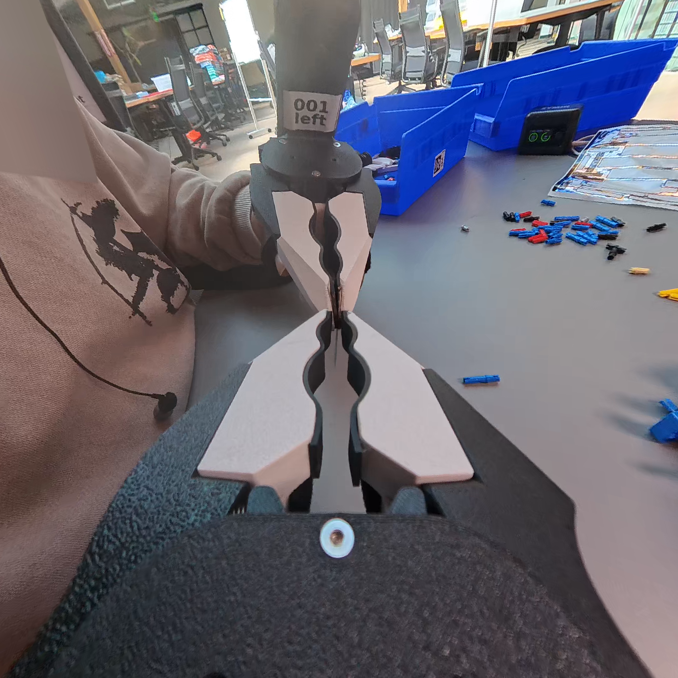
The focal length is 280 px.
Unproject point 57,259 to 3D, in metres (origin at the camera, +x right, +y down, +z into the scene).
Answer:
(-0.184, -0.052, 0.186)

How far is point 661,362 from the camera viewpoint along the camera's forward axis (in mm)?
197

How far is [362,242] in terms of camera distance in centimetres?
17.7

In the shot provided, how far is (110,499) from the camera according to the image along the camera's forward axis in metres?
0.17

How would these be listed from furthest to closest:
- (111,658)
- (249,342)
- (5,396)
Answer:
(249,342)
(5,396)
(111,658)

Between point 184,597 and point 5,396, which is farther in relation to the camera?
point 5,396

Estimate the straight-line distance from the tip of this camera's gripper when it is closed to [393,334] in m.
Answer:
0.12

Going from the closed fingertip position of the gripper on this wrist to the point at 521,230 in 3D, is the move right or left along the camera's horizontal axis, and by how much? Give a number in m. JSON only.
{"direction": "right", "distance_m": 0.214}

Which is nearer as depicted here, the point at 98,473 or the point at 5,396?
the point at 5,396

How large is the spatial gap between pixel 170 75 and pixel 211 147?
137.7cm

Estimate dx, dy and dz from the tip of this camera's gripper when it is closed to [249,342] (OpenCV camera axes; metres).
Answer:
(-0.091, 0.018, 0.136)

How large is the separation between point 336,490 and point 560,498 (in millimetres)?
123

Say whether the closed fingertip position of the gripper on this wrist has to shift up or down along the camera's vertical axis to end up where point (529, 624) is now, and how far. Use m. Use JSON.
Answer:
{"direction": "down", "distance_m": 0.055}

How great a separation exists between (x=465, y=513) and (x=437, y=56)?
5.12m

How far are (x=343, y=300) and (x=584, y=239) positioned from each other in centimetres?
30.5

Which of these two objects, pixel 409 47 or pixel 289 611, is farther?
pixel 409 47

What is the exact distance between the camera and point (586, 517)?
0.15 m

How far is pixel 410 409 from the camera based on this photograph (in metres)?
0.08

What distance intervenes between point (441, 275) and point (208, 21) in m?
6.88

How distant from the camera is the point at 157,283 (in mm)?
260

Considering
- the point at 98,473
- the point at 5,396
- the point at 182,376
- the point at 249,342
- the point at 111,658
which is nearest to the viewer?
the point at 111,658

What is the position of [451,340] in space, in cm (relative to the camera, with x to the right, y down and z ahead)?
(9.6, 0.1, 24.4)

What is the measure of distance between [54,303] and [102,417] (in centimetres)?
7.7

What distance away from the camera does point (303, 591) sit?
4.3 cm

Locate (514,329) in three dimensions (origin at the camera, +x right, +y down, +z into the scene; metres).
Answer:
(0.148, -0.008, 0.240)

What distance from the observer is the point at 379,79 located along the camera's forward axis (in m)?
4.91

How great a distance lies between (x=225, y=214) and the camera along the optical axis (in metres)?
0.30
